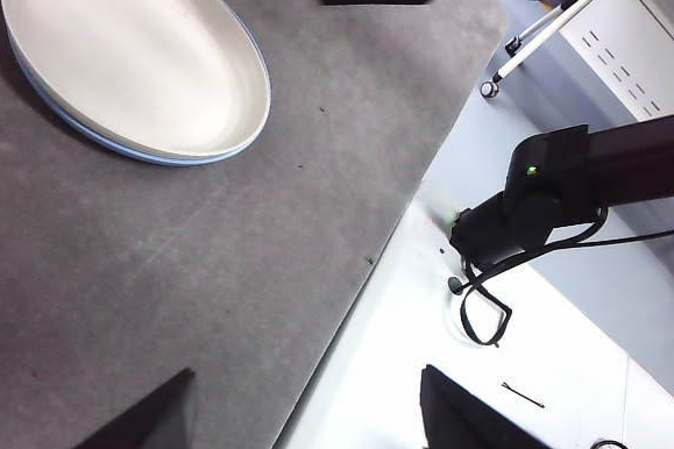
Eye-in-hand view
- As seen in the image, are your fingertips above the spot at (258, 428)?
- Yes.
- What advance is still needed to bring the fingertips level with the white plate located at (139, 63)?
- That'd be 34.1 cm.
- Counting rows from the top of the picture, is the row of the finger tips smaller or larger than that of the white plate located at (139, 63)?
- The row number is larger for the finger tips.
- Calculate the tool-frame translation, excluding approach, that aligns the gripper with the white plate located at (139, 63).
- The alignment correction needed for the white plate located at (139, 63) in the gripper's own frame is 13.6 cm to the left and 6.7 cm up.
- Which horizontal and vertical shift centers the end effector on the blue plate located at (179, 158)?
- That's 9.7 cm to the left and 0.1 cm up.
